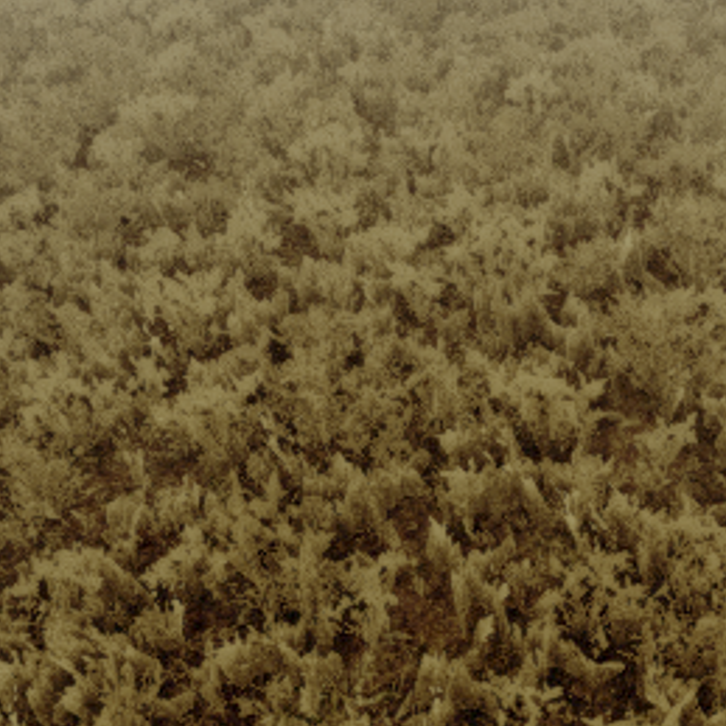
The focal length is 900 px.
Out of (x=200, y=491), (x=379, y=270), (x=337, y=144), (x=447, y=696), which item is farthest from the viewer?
(x=337, y=144)

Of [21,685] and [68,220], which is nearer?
[21,685]

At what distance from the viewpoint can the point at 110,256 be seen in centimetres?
690

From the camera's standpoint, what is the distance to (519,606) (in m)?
4.81

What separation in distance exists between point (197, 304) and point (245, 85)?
124 inches

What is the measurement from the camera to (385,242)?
6.17 m

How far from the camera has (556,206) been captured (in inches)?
255

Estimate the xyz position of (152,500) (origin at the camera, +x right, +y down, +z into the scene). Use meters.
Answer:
(-1.21, 0.73, 5.55)

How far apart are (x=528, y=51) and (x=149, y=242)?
3.74 m

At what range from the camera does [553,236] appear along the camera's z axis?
6.60 metres

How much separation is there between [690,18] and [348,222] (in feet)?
16.0

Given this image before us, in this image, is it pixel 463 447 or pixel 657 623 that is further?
pixel 463 447

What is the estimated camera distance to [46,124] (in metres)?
7.99

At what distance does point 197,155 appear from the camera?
7.99 meters

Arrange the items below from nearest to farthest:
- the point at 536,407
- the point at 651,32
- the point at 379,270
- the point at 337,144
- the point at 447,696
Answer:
the point at 447,696 < the point at 536,407 < the point at 379,270 < the point at 337,144 < the point at 651,32

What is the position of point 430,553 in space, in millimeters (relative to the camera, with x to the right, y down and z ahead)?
(357, 925, 4936)

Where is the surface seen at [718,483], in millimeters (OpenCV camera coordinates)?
(1958, 611, 5101)

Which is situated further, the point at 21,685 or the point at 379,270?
the point at 379,270

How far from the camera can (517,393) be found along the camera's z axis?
16.4ft

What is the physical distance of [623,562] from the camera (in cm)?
442

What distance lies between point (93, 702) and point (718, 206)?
15.8ft

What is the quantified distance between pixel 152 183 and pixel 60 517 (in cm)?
320

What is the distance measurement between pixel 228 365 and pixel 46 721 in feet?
6.55
